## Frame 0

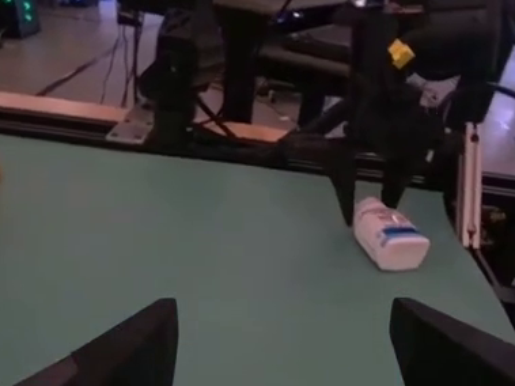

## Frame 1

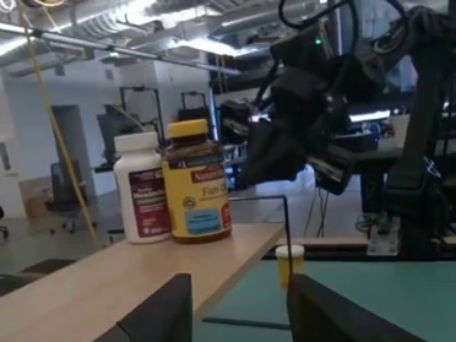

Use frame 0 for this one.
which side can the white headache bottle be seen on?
right
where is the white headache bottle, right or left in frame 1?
left
